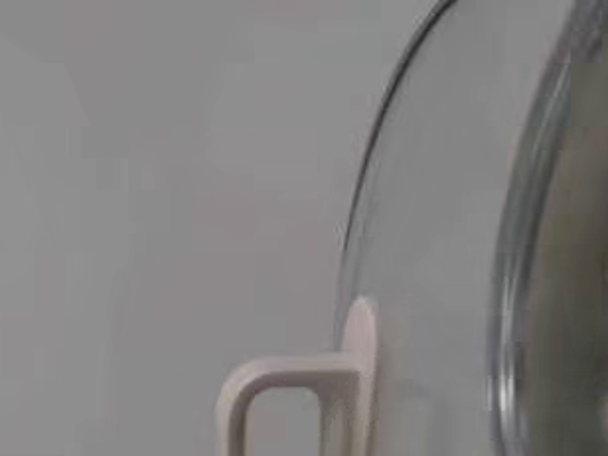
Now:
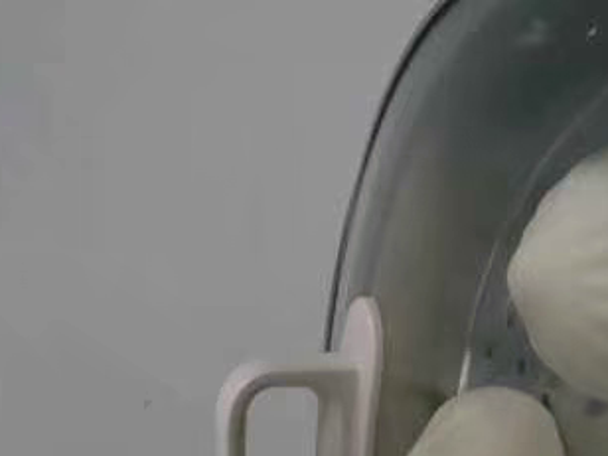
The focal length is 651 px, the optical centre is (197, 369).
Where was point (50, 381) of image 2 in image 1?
[179, 232]
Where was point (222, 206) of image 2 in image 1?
[375, 63]
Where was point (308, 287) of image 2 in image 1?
[455, 156]
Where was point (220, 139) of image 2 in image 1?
out of view
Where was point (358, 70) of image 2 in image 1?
out of view
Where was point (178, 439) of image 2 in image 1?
[302, 304]
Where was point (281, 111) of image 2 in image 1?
out of view
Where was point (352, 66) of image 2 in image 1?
out of view
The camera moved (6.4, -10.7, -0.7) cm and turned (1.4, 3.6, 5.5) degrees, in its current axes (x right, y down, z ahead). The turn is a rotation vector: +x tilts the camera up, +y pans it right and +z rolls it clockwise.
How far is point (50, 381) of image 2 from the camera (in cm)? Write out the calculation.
Same point in image 1: (179, 232)
Lens distortion: small
With the camera's turn undone = (179, 232) rotated by (-1.4, -3.6, -5.5) degrees = (126, 252)
Shift in y = 252 - 381 = -129 px
Pixels from centre = 252 - 369 = -117 px
Depth = (focal length · move down - pixels from centre · move ahead) / shift = (651 · (-10.7) - (-117) · (-0.7)) / (-129) = (-6965.7 - 81.9) / (-129) = -7047.6 / (-129) = 54.6 cm
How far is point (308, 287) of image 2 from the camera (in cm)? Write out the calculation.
Same point in image 1: (455, 156)
Lens distortion: small
With the camera's turn undone = (455, 156) rotated by (-1.4, -3.6, -5.5) degrees = (387, 157)
Shift in y = 157 - 287 = -130 px
Pixels from centre = 157 - 369 = -212 px
Depth = (focal length · move down - pixels from centre · move ahead) / shift = (651 · (-10.7) - (-212) · (-0.7)) / (-130) = (-6965.7 - 148.4) / (-130) = -7114.1 / (-130) = 54.7 cm
